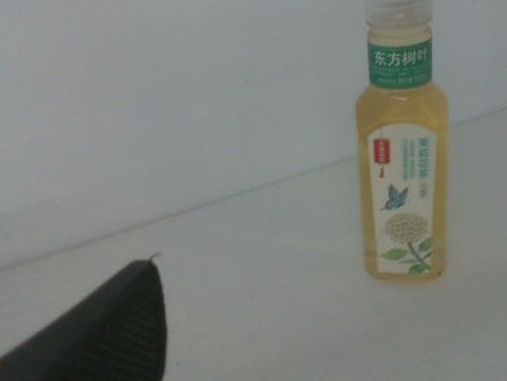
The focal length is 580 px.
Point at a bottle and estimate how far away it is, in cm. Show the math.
Location: (403, 120)
Edge pixels: (357, 131), (447, 131)
Apparent span = 447 - 357 = 90 px
Real span ≈ 5.7 cm
Distance from the camera = focal length × real span / apparent span = 580 × 5.7 / 90 = 36.7 cm
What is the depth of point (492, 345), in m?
0.371
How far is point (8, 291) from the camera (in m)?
0.461
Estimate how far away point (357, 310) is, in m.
0.408
